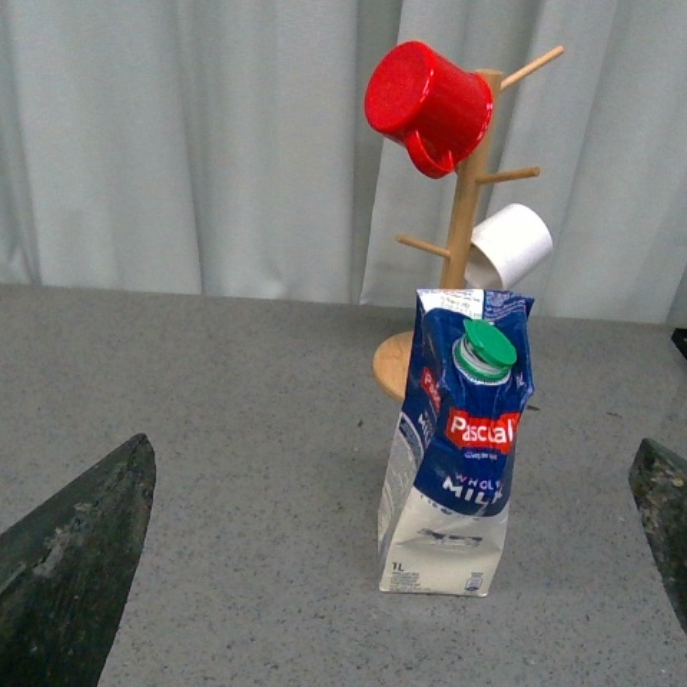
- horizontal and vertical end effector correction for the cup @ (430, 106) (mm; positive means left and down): (-55, -18)
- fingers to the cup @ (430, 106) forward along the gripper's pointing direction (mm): 344
